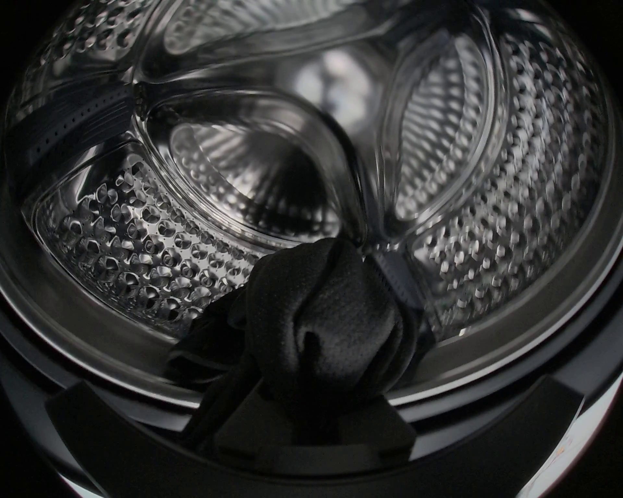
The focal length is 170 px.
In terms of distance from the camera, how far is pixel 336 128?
5.72 inches

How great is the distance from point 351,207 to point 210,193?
0.21 metres

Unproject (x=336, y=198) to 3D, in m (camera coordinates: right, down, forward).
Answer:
(0.034, -0.067, 0.216)

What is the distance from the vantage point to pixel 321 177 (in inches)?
7.76

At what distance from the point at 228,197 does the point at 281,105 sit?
6.03 inches

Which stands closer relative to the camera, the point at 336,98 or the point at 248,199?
the point at 336,98

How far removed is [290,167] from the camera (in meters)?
0.19

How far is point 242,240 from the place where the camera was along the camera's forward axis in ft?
0.86

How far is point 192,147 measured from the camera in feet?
0.55

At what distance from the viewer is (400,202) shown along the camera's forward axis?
0.23m

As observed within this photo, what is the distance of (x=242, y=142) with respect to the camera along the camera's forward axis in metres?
0.17

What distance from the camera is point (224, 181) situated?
217 millimetres

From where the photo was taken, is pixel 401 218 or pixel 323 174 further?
pixel 401 218

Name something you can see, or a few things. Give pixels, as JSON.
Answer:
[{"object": "black garment", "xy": [317, 317]}, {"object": "drum", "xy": [129, 221]}]

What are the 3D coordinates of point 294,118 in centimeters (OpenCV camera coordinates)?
(-1.7, -13.1, 14.2)

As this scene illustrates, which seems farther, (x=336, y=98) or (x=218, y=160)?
(x=218, y=160)

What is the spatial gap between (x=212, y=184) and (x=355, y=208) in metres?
0.21

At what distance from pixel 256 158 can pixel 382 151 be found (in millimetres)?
148
